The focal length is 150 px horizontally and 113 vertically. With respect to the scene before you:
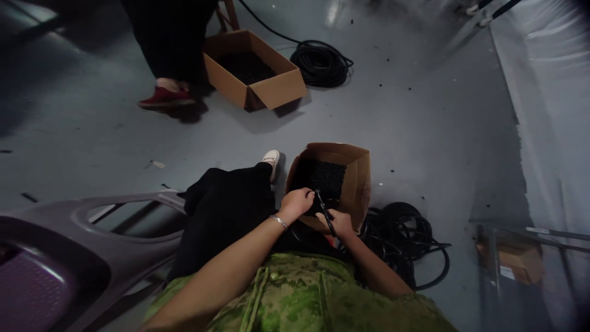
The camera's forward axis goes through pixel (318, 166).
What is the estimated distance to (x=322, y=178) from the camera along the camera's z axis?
818 mm

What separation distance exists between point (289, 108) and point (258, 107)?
19.5 centimetres

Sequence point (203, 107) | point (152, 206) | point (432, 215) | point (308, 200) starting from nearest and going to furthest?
point (308, 200) → point (152, 206) → point (203, 107) → point (432, 215)

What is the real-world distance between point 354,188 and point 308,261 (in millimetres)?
449

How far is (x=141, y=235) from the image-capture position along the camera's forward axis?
624 mm

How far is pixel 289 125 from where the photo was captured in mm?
932

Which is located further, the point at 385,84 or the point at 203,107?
the point at 385,84

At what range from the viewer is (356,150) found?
61.3 centimetres

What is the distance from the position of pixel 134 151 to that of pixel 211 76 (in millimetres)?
643

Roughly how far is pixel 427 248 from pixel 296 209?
1.023 meters

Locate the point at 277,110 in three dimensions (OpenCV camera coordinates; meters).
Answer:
(-0.263, -0.470, 0.932)

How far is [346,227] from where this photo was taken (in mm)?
389

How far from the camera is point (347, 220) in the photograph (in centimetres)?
40.4

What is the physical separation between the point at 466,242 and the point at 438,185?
22.61 inches

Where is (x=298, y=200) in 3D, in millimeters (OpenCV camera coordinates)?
(-49, 107, 344)

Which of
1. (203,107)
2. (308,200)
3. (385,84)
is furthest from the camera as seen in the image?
(385,84)

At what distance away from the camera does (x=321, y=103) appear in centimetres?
107.2

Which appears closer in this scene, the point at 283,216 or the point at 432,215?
the point at 283,216

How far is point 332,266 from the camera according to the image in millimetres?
296

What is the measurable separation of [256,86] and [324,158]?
1.920 feet

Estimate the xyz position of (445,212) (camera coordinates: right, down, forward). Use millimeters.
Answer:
(946, 460, 1098)

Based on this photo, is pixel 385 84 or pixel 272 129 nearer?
pixel 272 129

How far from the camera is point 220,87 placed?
2.666 feet
